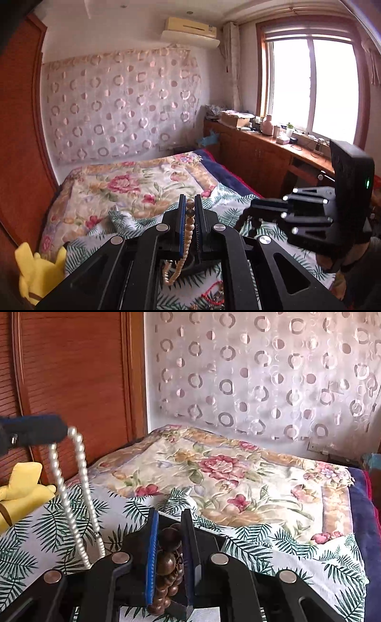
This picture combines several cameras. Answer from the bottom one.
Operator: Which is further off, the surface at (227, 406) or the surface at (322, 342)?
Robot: The surface at (227, 406)
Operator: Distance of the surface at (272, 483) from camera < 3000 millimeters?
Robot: Yes
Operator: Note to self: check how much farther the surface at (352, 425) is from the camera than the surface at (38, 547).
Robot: 1231 millimeters
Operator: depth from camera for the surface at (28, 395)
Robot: 708 millimeters
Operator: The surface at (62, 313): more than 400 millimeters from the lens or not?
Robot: Yes
